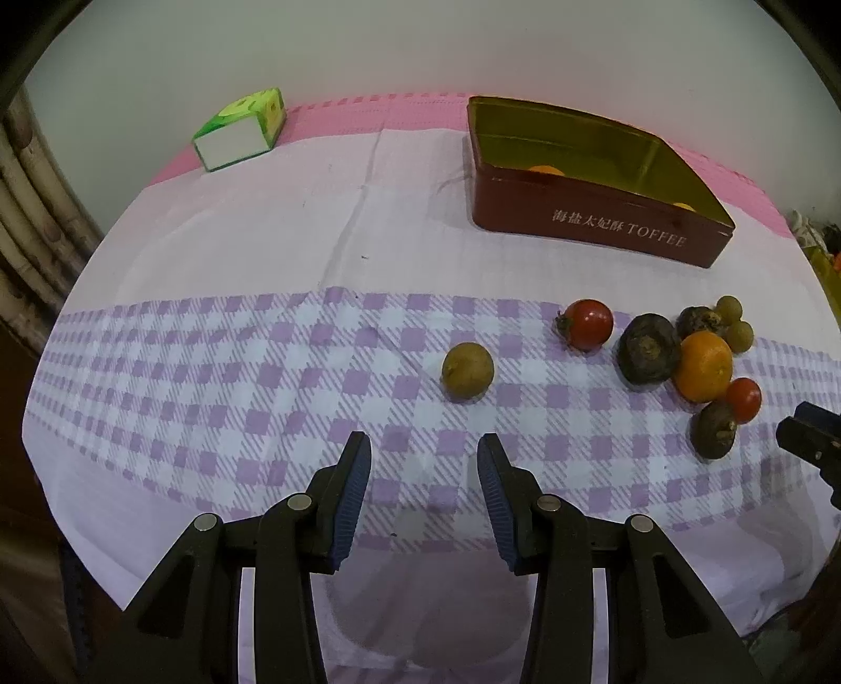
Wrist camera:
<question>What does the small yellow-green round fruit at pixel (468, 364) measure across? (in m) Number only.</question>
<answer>0.024</answer>
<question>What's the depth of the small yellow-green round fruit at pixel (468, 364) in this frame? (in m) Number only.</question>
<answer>0.142</answer>
